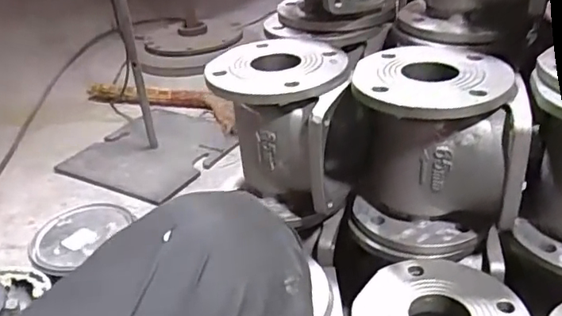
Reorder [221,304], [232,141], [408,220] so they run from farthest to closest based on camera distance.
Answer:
1. [232,141]
2. [408,220]
3. [221,304]

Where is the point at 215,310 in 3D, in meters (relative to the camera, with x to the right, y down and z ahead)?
(-0.034, 0.079, 0.282)

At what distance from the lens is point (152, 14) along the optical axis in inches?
80.30

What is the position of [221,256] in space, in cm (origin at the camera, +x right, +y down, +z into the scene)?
(-3.2, 5.3, 29.1)

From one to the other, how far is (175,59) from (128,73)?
23.3 centimetres

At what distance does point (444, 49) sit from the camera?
66.5cm

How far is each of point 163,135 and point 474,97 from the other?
900mm

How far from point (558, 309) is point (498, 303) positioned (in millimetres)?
59

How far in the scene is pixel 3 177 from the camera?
1.29 metres

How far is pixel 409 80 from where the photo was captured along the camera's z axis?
0.61 meters

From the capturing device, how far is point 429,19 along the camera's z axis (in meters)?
0.71

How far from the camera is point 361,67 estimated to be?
0.65 m

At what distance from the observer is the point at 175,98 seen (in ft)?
4.88

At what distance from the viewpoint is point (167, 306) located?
27.7cm

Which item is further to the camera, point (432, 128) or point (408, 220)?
point (408, 220)

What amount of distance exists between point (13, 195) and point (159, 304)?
1.10 meters

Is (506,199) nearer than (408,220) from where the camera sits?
Yes

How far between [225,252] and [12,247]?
0.90 m

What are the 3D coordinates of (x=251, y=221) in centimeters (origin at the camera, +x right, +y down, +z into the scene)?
(-1.7, 3.6, 31.0)

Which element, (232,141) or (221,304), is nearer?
(221,304)

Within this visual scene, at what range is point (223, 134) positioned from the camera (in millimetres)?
1295

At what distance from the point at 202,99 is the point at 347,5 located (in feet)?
2.66

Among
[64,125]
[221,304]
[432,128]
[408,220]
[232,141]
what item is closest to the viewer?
[221,304]
